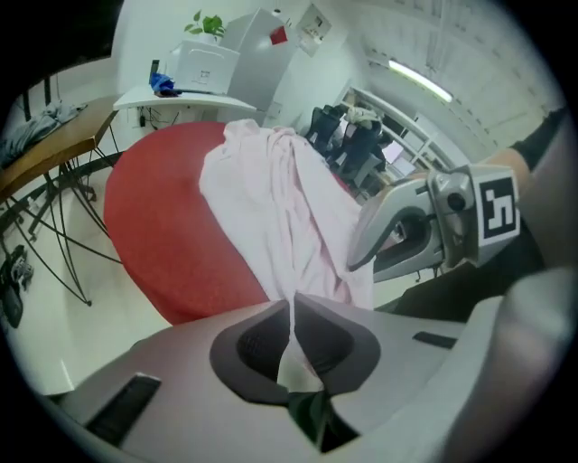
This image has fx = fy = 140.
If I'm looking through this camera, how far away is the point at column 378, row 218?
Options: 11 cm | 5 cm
11 cm
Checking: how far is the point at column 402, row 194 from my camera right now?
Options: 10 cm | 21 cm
10 cm
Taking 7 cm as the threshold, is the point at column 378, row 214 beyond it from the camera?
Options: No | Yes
Yes
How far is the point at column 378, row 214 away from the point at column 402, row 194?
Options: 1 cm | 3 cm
3 cm
